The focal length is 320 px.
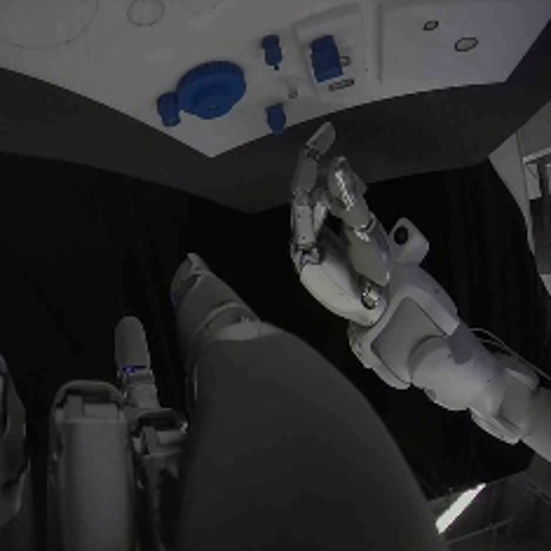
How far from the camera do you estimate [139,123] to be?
317 millimetres

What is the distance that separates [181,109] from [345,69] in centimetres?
15.9

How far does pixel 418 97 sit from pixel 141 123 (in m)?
0.333

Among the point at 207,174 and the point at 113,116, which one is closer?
the point at 113,116

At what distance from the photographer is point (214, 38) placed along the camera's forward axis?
9.04 inches

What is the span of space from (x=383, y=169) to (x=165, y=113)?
0.544 metres

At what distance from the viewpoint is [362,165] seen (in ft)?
2.118

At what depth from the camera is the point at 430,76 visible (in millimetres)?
324

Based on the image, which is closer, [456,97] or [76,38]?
[76,38]

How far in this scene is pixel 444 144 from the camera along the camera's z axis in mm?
553

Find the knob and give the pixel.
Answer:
[209, 90]

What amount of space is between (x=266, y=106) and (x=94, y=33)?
209 millimetres

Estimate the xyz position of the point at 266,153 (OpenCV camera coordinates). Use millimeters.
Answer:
(-11, -159, 512)

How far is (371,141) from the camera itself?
0.527 metres

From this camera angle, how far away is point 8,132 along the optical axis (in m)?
0.222

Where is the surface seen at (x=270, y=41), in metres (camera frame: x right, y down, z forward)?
(0.003, -0.156, 0.245)

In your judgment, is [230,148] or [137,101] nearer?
[137,101]

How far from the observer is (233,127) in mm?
392
